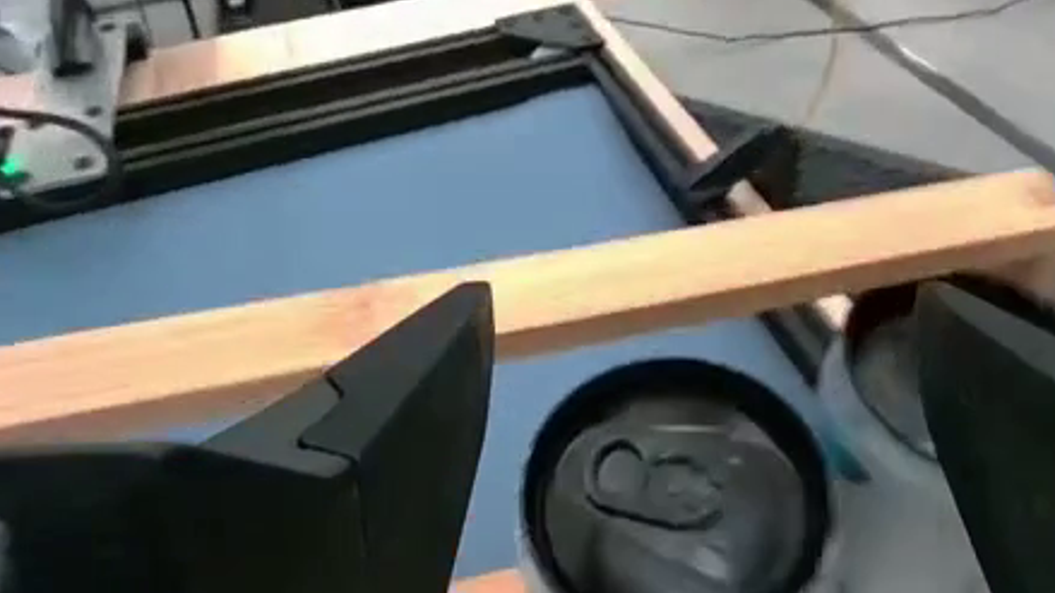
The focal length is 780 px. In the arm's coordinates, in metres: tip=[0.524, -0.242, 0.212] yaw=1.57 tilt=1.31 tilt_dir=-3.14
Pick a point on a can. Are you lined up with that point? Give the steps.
Can: pixel (681, 510)
Going straight down, the gripper lands at: (700, 490)
Gap right in the image ≈ -0.004 m
Gap up in the image ≈ -0.003 m
Image right, in the arm's axes = (cos(yaw), sin(yaw)) = (cos(1.57), sin(1.57)) = (0.001, 1.000)
Image up, in the arm's axes = (-sin(yaw), cos(yaw)) = (-1.000, 0.001)
Move = gap right * image right + gap up * image up = -0.004 * (0.001, 1.000) + (-0.003) * (-1.000, 0.001) = (0.003, -0.004) m
New position = tip + move = (0.524, -0.242) + (0.003, -0.004) = (0.527, -0.246) m
Length of the move = sqrt(0.003^2 + (-0.004)^2) = 0.005 m
Lined up (within 0.02 m)? 0.005 < 0.02, so yes
